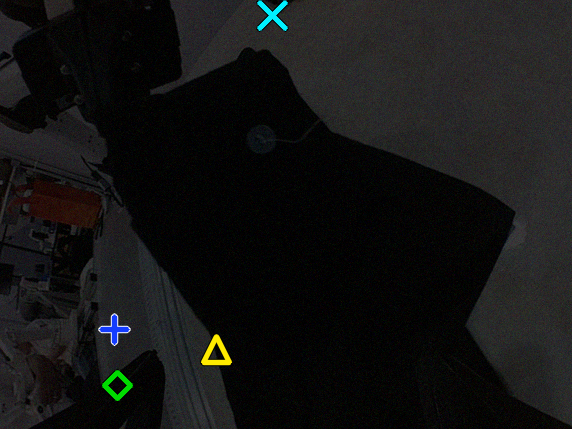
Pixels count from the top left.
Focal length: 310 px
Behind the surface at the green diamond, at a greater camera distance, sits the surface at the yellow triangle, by 28 cm.
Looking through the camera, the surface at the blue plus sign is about 65 cm away.
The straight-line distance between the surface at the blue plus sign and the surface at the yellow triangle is 48 cm.
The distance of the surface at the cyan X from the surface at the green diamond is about 59 cm.
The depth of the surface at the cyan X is 49 cm.
